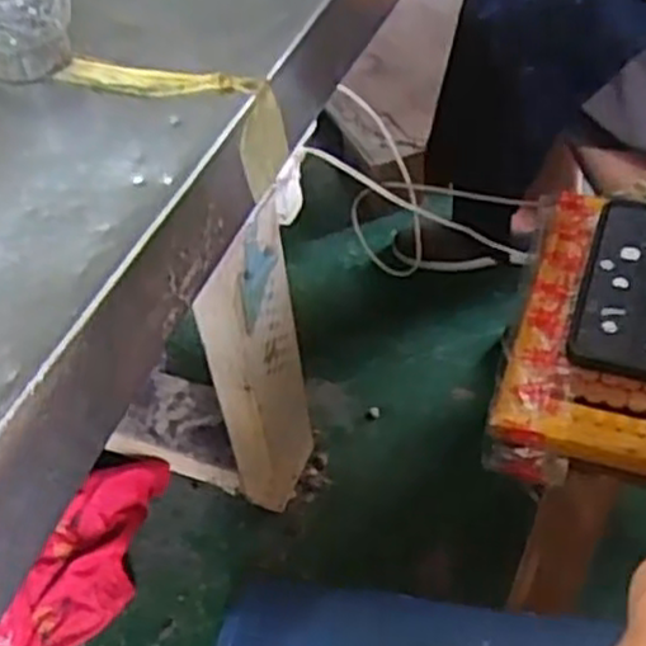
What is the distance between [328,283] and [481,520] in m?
0.535

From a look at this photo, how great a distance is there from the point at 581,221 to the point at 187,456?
0.548m

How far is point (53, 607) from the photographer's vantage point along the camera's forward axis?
1015 mm

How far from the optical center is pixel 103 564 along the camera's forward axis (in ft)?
3.373

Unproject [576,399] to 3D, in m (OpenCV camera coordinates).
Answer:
(0.170, 0.051, 0.613)

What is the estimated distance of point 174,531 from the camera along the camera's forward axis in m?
1.112

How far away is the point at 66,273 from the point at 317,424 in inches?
32.11

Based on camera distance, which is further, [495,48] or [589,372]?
[495,48]

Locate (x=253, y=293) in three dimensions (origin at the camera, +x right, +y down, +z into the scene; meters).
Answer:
(-0.061, -0.026, 0.804)

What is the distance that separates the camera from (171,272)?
15.99 inches

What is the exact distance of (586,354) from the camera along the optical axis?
62.6 centimetres

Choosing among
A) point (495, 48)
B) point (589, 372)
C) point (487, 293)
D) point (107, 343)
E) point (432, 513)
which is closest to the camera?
point (107, 343)

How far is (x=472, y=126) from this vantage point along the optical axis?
36.75 inches

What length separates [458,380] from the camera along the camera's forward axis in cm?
121.5

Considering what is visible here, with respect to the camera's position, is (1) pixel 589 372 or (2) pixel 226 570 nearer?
(1) pixel 589 372

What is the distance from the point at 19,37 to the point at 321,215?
969 mm

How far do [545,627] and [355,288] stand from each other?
974 mm

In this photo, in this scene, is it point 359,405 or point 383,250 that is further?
point 383,250

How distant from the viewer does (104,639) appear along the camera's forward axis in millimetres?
1019

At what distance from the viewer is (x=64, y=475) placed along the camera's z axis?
13.89 inches

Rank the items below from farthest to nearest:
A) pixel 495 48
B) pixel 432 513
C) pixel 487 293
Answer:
pixel 487 293 → pixel 432 513 → pixel 495 48

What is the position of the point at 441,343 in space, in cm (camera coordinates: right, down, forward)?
(16.5, 2.8, 127.2)

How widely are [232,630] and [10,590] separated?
5.65 inches
